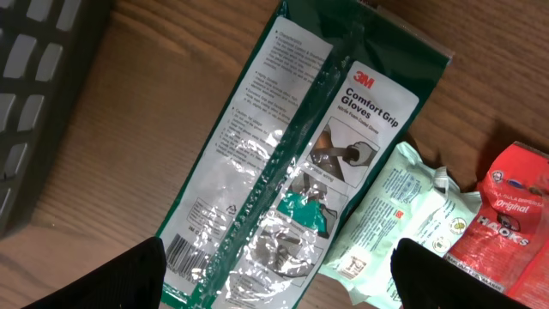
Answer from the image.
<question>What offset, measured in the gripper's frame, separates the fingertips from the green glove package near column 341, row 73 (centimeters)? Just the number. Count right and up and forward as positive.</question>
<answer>(5.0, 3.5, 14.6)</answer>
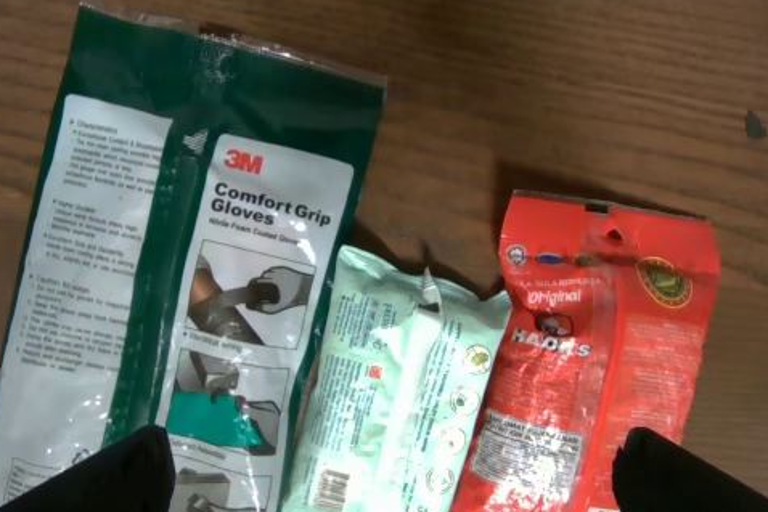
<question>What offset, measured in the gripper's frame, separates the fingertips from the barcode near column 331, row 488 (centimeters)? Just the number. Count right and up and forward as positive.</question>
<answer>(-2.5, -11.3, 9.2)</answer>
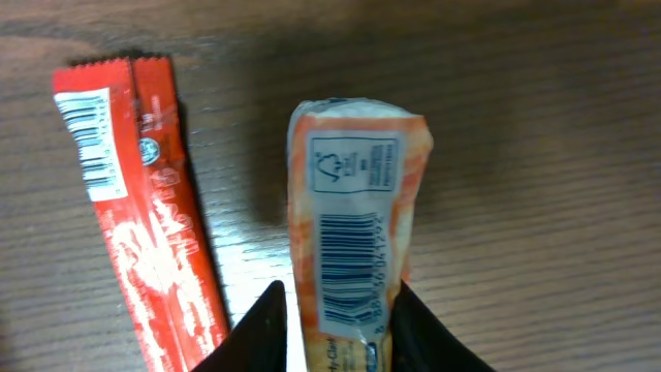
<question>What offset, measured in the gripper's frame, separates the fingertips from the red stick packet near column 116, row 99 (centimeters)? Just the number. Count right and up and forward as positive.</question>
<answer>(-6.1, 5.4, 2.5)</answer>
